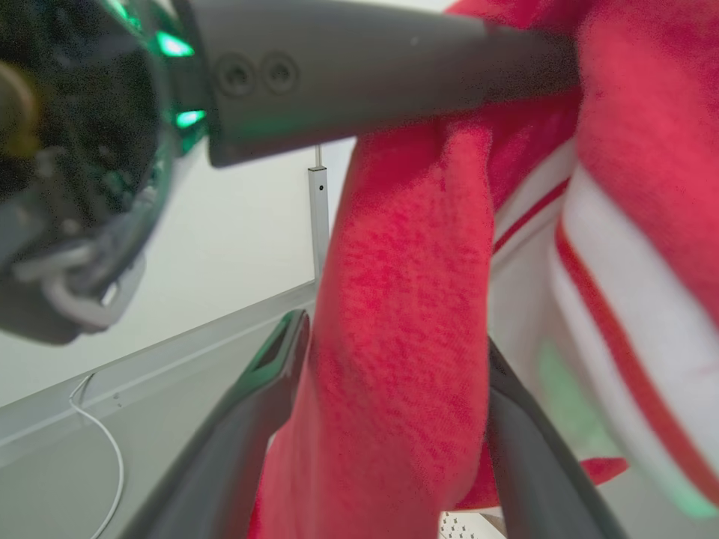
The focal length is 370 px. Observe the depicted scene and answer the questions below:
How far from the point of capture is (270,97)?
0.295 feet

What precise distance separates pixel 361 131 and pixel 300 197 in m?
0.727

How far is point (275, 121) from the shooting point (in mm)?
92

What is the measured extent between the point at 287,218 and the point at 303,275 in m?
0.149

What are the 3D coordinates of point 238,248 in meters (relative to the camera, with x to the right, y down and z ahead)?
(-0.228, -0.038, 0.713)

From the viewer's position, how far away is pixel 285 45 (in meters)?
0.088

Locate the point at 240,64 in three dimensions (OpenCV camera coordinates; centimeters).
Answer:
(-2.7, -4.6, 8.6)

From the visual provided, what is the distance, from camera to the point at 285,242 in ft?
2.658

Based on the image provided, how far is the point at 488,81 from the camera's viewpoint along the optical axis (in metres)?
0.098

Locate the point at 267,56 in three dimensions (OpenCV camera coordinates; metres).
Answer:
(-0.021, -0.048, 0.087)

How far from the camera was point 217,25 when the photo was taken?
0.274ft

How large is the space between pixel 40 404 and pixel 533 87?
2.315 ft

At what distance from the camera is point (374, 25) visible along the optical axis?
0.090 m

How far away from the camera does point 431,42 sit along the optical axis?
9.2cm

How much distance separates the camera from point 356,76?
0.092m
